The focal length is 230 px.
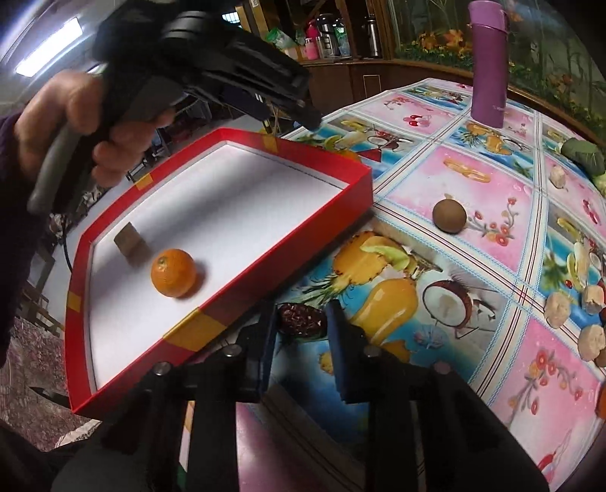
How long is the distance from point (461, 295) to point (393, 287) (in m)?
0.044

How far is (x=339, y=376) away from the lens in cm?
7.3

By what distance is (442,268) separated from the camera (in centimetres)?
12.7

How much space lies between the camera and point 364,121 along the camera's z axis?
0.273m

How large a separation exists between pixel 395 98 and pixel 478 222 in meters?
0.299

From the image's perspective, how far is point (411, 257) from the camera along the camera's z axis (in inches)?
5.43

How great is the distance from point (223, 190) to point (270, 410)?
18.8 cm

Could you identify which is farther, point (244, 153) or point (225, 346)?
point (244, 153)

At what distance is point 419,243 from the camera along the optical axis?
0.470 ft

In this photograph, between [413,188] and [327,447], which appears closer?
[327,447]

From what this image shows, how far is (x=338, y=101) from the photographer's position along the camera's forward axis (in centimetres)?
128.8

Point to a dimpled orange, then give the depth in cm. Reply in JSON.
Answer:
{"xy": [173, 273], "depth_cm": 12.3}

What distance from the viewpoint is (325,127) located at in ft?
0.888

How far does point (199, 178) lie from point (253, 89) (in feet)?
0.515

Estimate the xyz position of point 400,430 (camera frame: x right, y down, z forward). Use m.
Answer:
(0.026, 0.047, 0.043)

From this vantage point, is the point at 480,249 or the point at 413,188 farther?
the point at 413,188

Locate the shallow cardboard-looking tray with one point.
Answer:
[265,242]

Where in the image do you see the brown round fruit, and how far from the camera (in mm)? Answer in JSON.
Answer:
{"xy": [449, 216], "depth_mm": 133}

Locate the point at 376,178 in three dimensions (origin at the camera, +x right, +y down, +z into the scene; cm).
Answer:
(6.9, -6.5, 19.7)

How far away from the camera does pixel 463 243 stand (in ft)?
0.439
